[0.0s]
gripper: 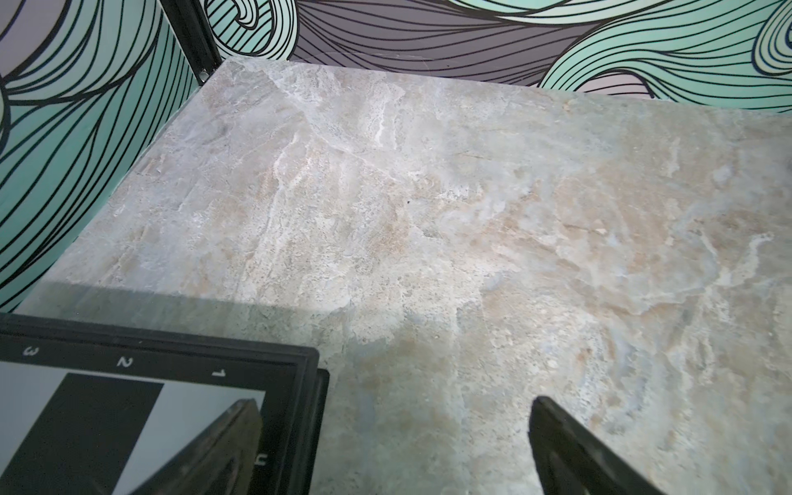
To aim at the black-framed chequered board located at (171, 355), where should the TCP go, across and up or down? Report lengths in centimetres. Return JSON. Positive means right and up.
{"right_cm": -9.1, "up_cm": 0.0}
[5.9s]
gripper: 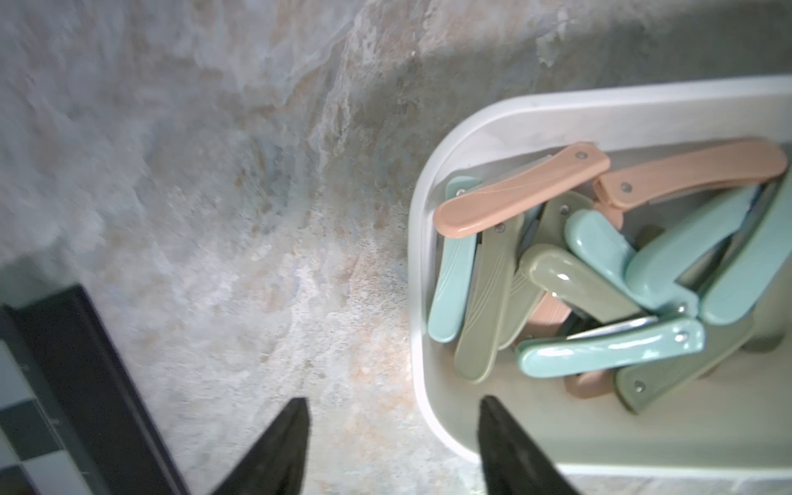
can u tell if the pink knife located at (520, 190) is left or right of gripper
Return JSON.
{"answer": "right"}
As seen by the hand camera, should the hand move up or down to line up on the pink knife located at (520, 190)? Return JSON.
{"answer": "up"}
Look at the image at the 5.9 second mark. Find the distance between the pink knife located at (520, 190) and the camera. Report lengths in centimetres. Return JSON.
{"answer_cm": 15.4}
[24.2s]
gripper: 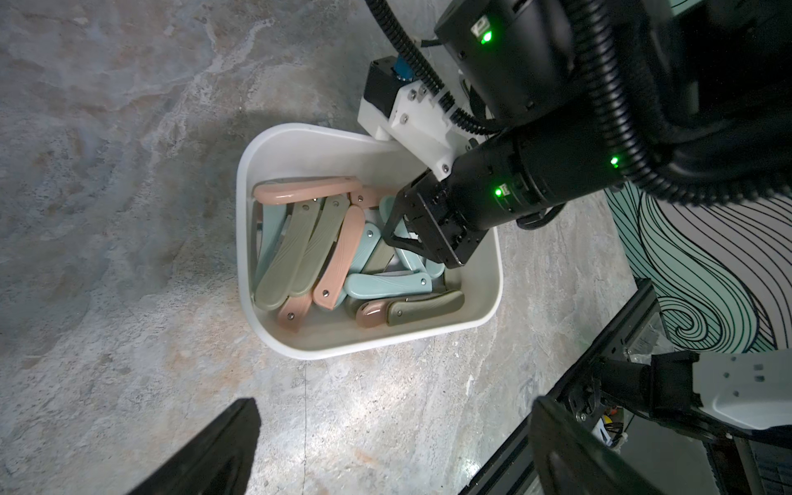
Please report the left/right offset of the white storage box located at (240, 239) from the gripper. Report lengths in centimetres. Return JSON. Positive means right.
{"right_cm": -9.7}
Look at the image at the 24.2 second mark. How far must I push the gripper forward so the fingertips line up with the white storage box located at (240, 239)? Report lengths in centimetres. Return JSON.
{"answer_cm": 10.1}
